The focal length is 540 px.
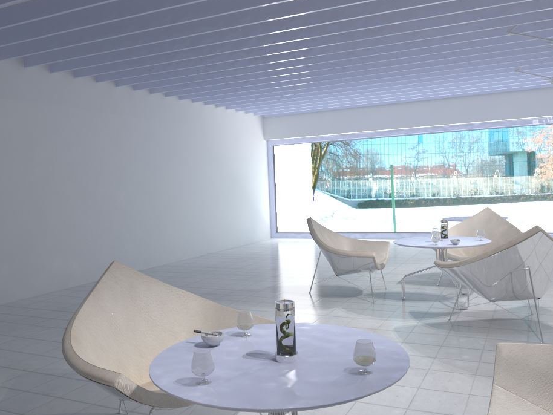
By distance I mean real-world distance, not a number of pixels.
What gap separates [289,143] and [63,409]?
333 inches

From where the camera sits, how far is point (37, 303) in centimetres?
537

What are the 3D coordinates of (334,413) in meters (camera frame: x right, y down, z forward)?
(0.28, 0.97, 2.53)

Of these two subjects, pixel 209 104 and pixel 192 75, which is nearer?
pixel 192 75

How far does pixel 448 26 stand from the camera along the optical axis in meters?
5.17

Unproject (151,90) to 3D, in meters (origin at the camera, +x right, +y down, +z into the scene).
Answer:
(-1.77, -1.66, 7.58)

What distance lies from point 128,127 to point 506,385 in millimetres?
6224

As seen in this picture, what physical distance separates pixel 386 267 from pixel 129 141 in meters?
3.76

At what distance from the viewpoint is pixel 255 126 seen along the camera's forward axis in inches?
413

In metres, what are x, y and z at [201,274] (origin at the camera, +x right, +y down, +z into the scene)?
(-0.95, 0.85, 6.73)

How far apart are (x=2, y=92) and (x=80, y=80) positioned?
3.67 ft

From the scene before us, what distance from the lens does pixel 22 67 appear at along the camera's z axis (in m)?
5.69

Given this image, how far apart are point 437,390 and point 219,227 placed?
22.1 ft

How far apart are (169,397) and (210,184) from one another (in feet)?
23.4

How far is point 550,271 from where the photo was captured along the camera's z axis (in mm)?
3662

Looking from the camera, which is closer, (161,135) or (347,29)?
(347,29)

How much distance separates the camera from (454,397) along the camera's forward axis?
8.74ft

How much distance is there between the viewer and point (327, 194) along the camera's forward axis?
479 inches

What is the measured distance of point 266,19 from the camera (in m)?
4.45

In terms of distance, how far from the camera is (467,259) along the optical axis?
12.1ft

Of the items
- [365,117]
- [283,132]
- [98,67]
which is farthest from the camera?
[283,132]

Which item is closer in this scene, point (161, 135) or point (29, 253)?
point (29, 253)

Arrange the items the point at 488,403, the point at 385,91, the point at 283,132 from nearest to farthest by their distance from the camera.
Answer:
1. the point at 488,403
2. the point at 385,91
3. the point at 283,132
